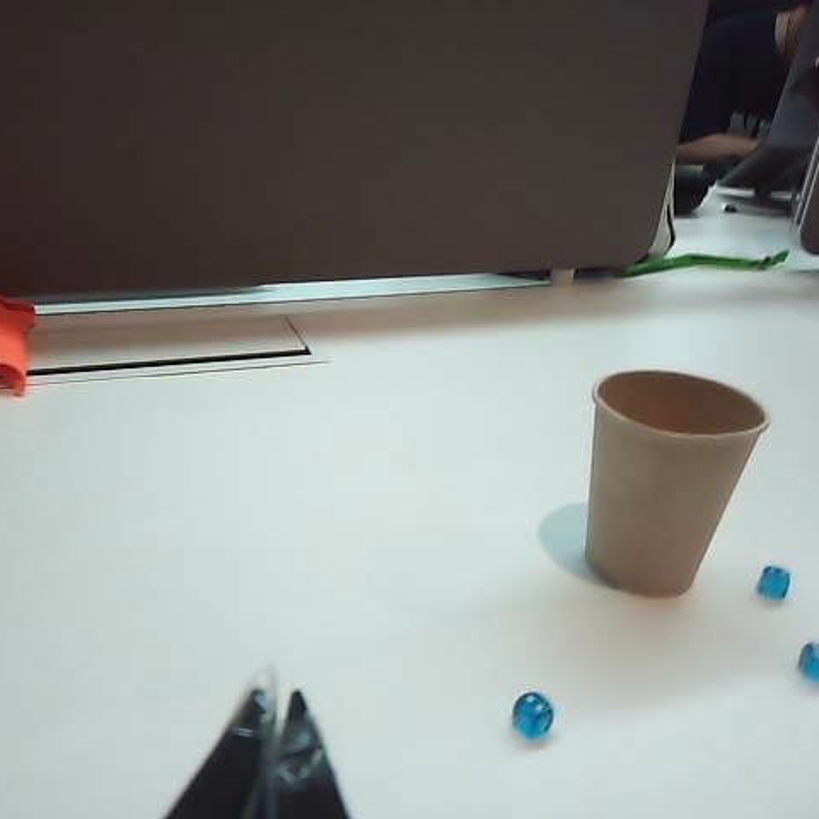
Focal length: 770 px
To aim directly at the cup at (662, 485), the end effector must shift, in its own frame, down.
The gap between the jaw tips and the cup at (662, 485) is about 28 cm.
